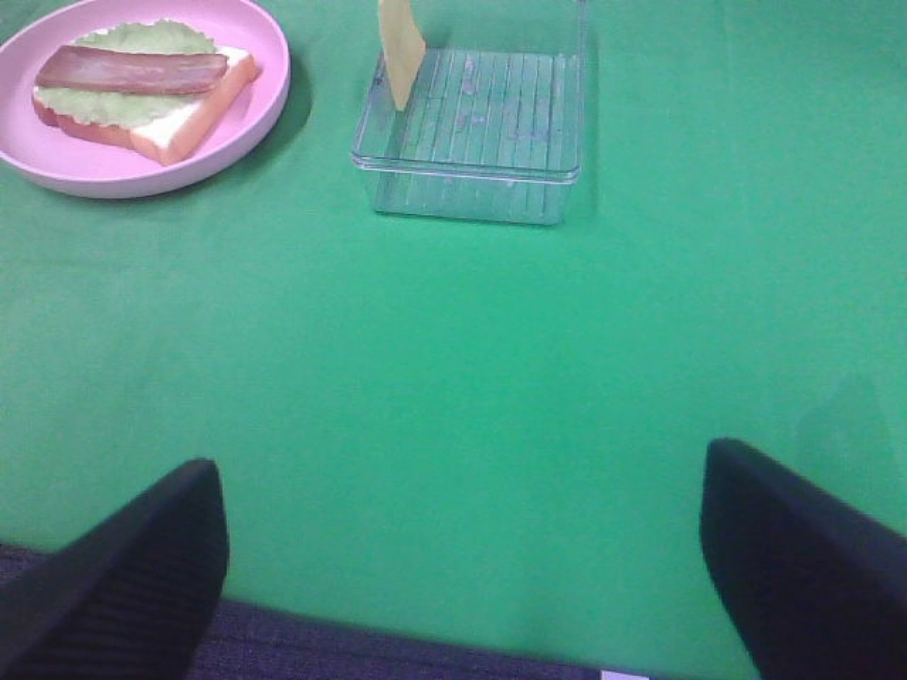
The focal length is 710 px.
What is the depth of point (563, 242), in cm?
43.1
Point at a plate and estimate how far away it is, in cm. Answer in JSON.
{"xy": [58, 162], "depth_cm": 46.8}
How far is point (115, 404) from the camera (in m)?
0.374
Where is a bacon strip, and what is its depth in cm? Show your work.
Pixel: (77, 67)
Edges: (42, 65), (220, 76)
Size in the image = sqrt((220 - 42)^2 + (76 - 65)^2) = 178 px
Real size: about 12.5 cm
Depth = focal length * real size / size in the image = 710 * 12.5 / 178 = 49.9 cm
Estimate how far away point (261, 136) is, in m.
0.470
